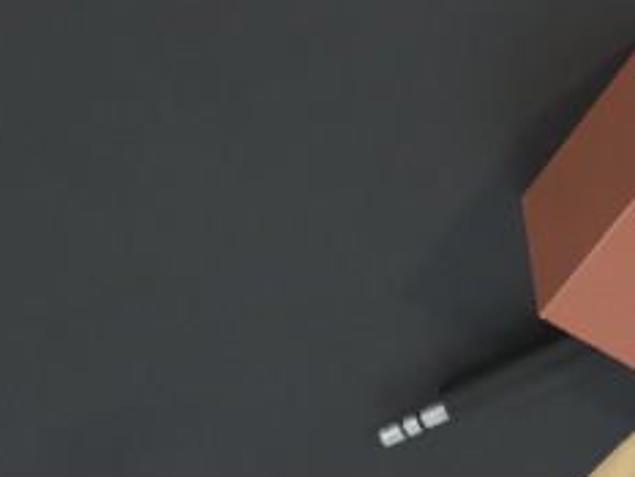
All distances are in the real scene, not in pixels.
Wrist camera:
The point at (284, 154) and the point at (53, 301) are 50 mm apart.
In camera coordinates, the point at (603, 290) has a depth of 191 mm.
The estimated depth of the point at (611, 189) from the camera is 192 mm.
